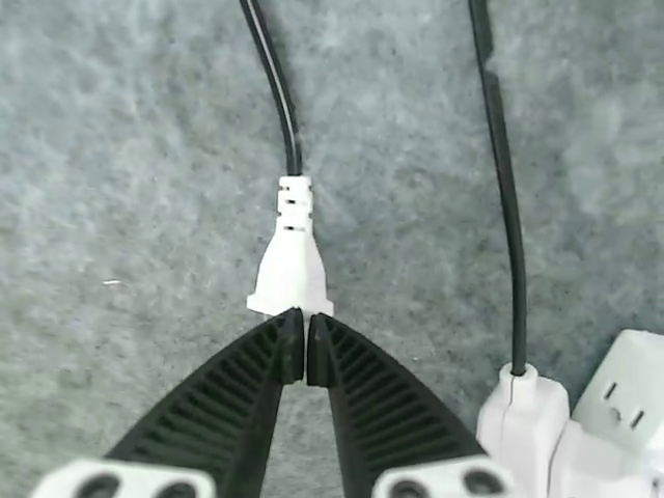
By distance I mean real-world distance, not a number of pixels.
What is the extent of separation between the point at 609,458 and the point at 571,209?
0.237 feet

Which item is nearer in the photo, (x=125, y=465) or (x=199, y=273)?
(x=125, y=465)

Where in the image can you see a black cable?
[272,83]

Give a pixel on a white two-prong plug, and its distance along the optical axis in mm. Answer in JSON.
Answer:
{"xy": [291, 265], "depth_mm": 133}

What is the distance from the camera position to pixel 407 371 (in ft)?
0.340

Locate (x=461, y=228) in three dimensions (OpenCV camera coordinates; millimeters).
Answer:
(36, -6, 141)

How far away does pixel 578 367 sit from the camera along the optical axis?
0.159m

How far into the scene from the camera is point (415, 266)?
144mm

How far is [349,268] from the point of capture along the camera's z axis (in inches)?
5.61

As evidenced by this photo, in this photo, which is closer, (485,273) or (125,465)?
(125,465)

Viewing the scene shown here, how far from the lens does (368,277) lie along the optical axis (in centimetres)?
14.4

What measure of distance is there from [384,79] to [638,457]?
130mm

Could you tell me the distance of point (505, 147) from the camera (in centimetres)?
13.4

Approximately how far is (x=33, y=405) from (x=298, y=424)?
3.34 inches

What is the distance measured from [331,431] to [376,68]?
0.116 m

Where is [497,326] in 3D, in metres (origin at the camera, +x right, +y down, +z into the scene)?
(0.051, 0.025, 0.152)

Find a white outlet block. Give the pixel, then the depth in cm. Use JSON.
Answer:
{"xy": [617, 415], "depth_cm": 14.5}

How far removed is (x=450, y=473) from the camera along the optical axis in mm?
75

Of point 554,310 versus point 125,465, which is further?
point 554,310

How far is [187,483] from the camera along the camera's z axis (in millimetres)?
72
